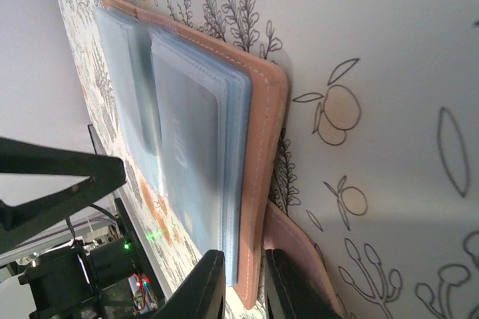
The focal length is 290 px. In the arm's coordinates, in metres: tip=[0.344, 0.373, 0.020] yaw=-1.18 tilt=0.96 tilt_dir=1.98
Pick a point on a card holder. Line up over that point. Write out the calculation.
Card holder: at (125, 36)
Where the gripper would land: (260, 257)
Offset right in the picture ≈ -0.090 m
Offset up in the picture ≈ 0.068 m
Picture right, in the arm's axes = (cos(yaw), sin(yaw)) = (cos(-1.18), sin(-1.18)) = (0.381, -0.925)
Picture up, in the arm's axes = (-sin(yaw), cos(yaw)) = (0.925, 0.381)
Move = offset right × picture right + offset up × picture up = -0.090 × (0.381, -0.925) + 0.068 × (0.925, 0.381) = (0.029, 0.109) m
Goal = tip + move = (0.344, 0.373) + (0.029, 0.109) = (0.373, 0.482) m
Length of the move = √(0.029² + 0.109²) = 0.113 m
Lined up to begin with (within 0.02 m)? 0.113 ≥ 0.02, so no
